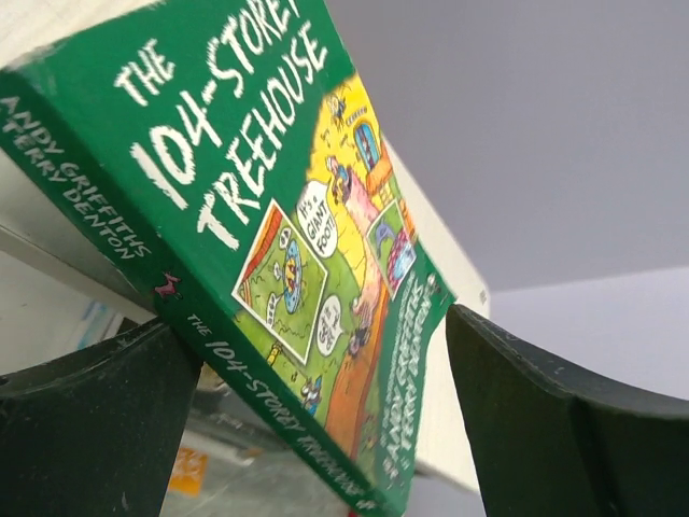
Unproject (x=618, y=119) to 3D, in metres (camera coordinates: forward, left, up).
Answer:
(0.489, -0.323, 0.167)

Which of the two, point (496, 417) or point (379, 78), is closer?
point (496, 417)

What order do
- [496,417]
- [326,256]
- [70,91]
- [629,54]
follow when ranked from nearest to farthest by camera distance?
[70,91] → [496,417] → [326,256] → [629,54]

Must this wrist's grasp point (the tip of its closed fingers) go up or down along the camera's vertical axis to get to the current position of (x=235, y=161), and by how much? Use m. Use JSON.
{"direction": "up", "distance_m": 0.045}

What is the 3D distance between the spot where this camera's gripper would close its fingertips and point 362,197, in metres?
0.059

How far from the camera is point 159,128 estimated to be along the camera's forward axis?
3.64 inches

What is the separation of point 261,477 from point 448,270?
42.6 cm

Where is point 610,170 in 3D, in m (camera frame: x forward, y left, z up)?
(0.559, -0.359, 0.121)

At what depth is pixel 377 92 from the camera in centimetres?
51.9

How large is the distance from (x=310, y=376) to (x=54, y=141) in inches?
3.73

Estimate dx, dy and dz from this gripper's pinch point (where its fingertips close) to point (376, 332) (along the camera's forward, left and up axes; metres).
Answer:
(0.034, -0.020, -0.013)

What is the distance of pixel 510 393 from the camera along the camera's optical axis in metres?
0.092

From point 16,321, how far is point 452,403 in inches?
14.05

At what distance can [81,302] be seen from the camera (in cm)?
38.3

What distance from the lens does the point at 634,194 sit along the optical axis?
0.588 metres

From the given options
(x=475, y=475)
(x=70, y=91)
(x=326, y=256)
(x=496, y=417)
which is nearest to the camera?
(x=70, y=91)

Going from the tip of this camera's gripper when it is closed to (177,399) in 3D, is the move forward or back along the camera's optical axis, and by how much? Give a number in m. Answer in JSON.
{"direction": "back", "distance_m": 0.027}

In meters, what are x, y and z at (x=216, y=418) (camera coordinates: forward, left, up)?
(0.386, 0.116, -0.145)

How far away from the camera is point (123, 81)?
0.281ft

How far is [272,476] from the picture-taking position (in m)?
0.607

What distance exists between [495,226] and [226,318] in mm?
672

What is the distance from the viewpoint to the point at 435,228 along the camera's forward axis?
355 millimetres

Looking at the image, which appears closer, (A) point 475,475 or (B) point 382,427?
(B) point 382,427

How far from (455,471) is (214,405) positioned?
0.711 ft

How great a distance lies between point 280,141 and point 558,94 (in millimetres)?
459

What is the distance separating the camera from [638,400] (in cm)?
6.8
